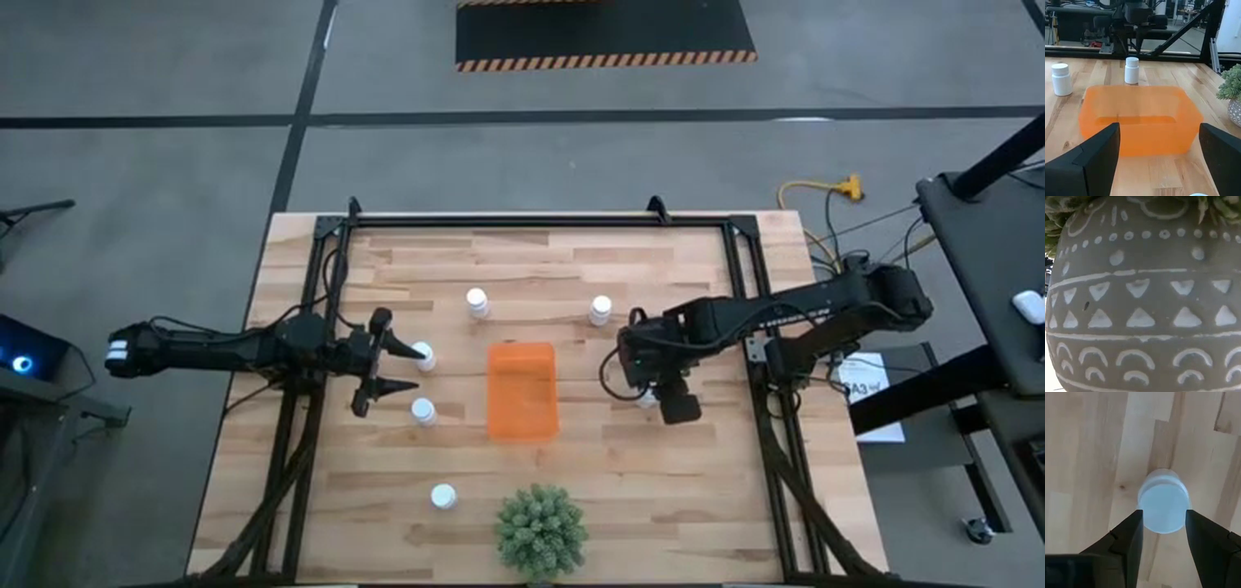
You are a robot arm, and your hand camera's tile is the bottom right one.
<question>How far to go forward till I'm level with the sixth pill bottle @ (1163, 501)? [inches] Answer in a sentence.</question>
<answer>The approach depth from the fingertips to the sixth pill bottle @ (1163, 501) is about 0.4 in.</answer>
